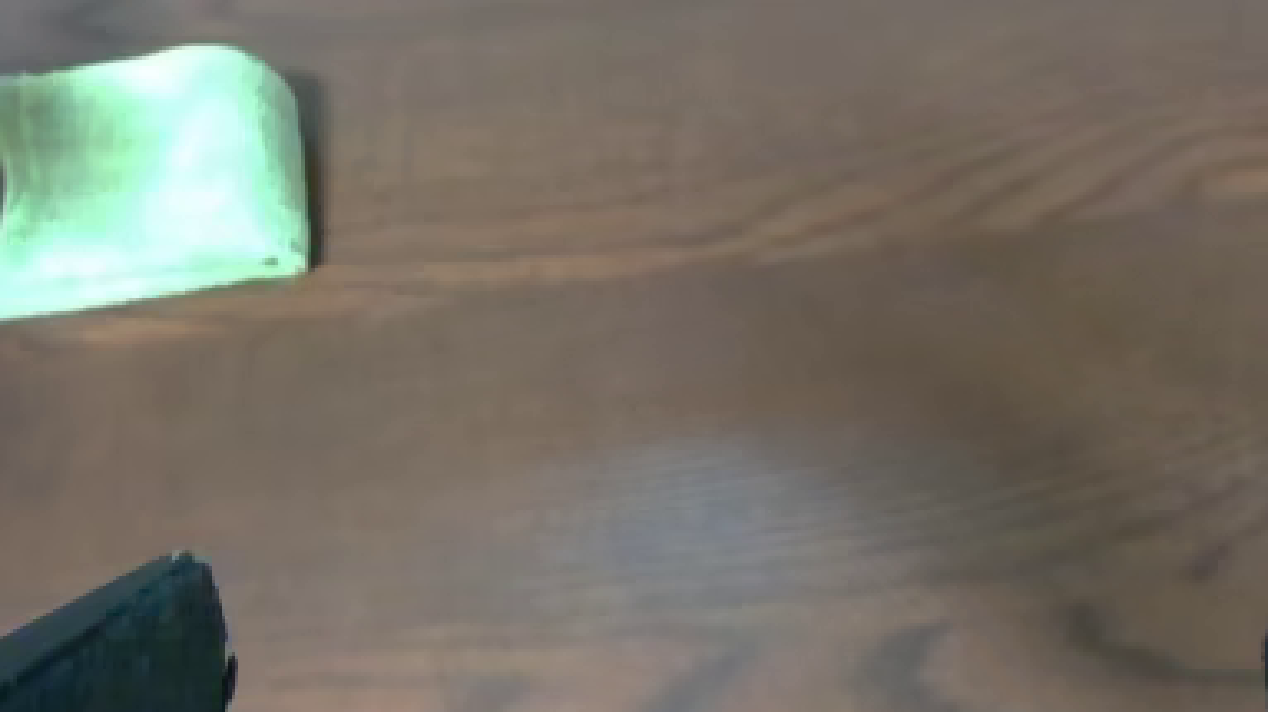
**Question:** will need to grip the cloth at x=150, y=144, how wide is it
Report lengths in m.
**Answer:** 0.139

